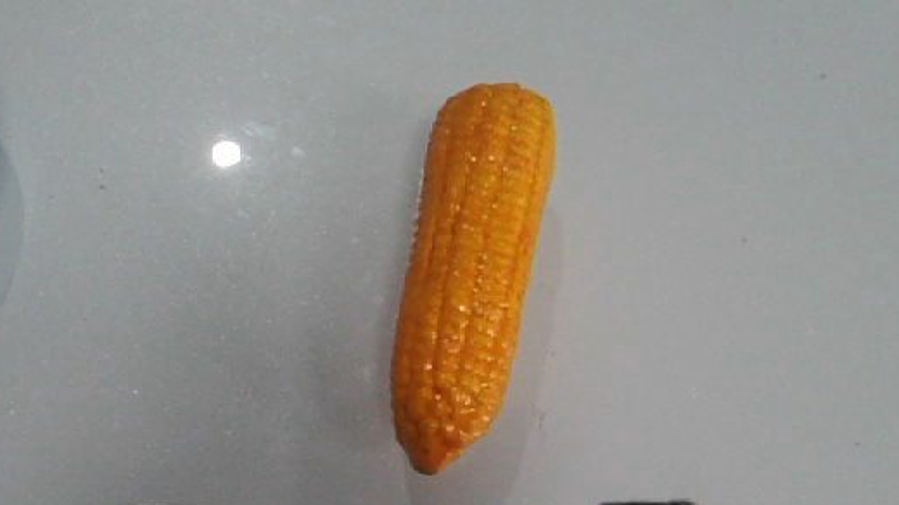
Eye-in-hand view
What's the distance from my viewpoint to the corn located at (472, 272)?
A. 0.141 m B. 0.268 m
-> B
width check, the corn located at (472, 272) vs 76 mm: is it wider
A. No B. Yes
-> A
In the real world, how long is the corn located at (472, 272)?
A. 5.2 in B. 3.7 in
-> A
